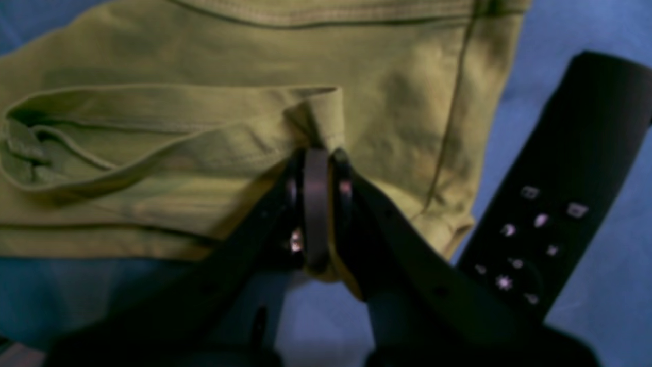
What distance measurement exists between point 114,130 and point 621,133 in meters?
0.231

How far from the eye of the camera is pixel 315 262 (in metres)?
0.098

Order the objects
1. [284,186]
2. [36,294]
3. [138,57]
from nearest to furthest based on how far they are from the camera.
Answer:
[284,186], [138,57], [36,294]

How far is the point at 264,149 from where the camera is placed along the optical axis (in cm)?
12.0

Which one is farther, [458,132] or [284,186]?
[458,132]

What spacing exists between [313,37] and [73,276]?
16.1 cm

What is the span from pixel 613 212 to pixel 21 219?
0.951 ft

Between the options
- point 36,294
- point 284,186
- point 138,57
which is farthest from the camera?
point 36,294

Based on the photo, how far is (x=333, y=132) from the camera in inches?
4.60

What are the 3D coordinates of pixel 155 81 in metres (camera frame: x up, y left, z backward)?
(0.044, 0.074, -0.122)

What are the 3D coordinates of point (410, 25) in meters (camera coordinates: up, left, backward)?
(0.069, -0.037, -0.123)

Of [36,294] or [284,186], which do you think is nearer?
[284,186]

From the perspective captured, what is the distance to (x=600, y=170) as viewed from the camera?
0.430 ft

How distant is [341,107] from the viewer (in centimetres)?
12.0

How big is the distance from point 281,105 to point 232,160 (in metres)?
0.031

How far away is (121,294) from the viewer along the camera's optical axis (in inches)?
5.40

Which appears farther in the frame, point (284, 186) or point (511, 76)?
point (511, 76)

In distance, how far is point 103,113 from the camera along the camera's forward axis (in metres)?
0.119

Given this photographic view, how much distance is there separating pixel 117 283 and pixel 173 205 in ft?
0.182

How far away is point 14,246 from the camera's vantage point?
129 millimetres

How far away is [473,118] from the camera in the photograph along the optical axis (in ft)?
0.407

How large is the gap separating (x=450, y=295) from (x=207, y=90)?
11.5 cm

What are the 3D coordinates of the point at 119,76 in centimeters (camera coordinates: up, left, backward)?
(4.6, 8.8, -12.1)
